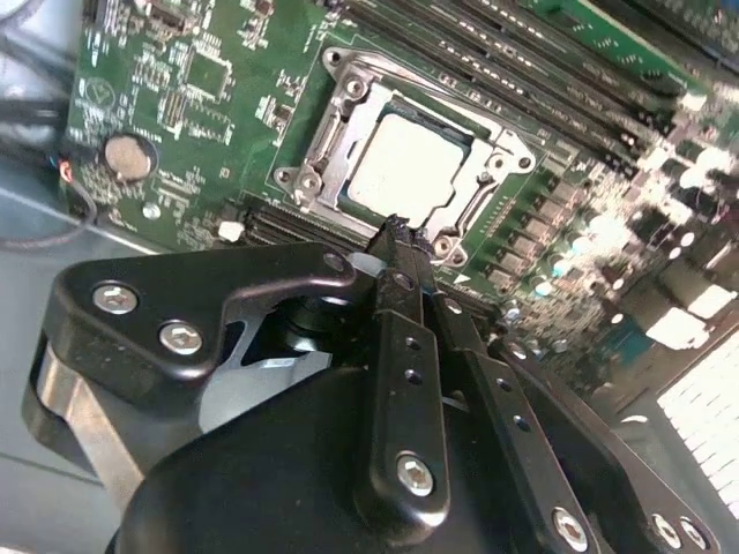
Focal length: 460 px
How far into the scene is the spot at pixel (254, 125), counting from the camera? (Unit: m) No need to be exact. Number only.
0.20

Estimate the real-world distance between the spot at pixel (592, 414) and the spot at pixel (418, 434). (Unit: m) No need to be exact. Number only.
0.06

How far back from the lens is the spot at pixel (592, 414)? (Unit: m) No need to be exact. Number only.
0.10

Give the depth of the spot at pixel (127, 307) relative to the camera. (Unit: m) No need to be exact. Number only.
0.07

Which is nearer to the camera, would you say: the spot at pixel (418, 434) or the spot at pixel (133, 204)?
spot at pixel (418, 434)

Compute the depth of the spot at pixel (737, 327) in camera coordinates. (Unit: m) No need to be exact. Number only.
0.20

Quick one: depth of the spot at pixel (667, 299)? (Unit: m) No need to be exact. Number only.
0.22

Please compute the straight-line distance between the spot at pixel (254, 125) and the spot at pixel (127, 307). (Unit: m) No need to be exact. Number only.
0.15

